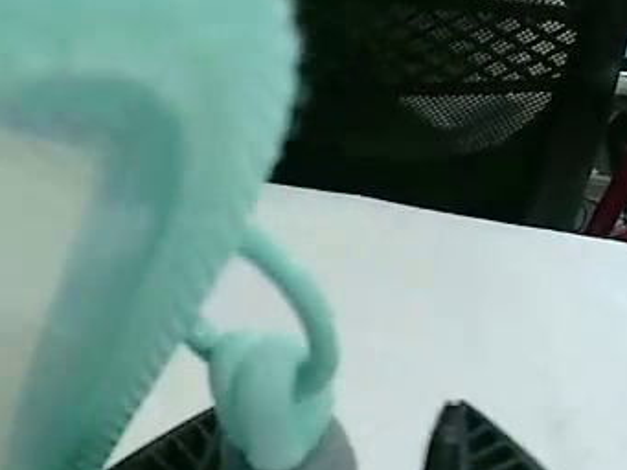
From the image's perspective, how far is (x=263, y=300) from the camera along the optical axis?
327 mm

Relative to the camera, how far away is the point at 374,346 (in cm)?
30.3

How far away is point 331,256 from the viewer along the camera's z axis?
344 millimetres

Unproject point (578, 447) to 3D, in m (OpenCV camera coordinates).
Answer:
(0.088, 0.071, 0.272)

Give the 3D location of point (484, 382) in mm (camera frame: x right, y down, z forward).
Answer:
(61, 53, 292)

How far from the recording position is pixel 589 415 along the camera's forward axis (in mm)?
283

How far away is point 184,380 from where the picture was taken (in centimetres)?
28.8

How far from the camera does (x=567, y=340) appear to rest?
31.4 centimetres

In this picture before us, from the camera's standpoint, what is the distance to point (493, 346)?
308 mm

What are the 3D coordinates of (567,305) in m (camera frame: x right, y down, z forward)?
(0.101, 0.028, 0.330)

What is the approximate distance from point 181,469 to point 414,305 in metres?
0.216

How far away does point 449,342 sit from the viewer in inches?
12.09

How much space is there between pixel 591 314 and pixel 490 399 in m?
0.068

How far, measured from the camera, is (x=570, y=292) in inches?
13.23
